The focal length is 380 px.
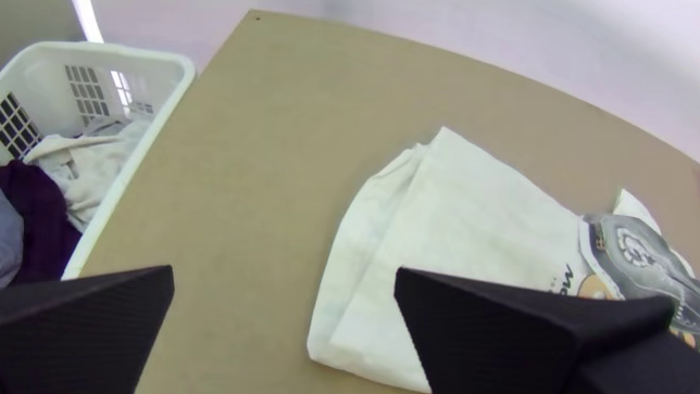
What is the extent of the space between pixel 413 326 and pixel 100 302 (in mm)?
81

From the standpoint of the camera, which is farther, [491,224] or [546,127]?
[546,127]

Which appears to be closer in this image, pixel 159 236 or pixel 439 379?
pixel 439 379

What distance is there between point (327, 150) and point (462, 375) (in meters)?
0.34

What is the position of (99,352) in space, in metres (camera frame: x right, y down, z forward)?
(-0.049, 0.033, 0.059)

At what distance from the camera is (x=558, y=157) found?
0.45 m

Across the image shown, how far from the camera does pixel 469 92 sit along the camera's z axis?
19.18 inches

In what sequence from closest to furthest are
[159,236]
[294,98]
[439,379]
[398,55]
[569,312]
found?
[569,312]
[439,379]
[159,236]
[294,98]
[398,55]

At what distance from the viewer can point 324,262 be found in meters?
0.33

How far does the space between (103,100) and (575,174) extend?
2.500 feet

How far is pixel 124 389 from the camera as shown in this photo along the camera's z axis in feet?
0.22

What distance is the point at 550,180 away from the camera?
0.43m

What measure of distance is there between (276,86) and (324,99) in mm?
63

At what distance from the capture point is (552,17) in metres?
0.50

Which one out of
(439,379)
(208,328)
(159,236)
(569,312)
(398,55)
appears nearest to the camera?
(569,312)

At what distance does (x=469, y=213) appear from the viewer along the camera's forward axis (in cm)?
37.2

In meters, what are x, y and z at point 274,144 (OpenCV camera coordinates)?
(-0.081, -0.056, 0.395)

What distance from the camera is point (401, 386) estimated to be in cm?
28.3

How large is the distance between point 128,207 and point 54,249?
0.20 m

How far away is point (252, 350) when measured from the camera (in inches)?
11.14

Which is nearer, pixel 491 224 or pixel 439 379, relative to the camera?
pixel 439 379

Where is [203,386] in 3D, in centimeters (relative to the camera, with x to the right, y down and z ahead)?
(-11.2, 15.7, 25.9)

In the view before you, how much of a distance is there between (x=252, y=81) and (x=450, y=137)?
0.819 ft
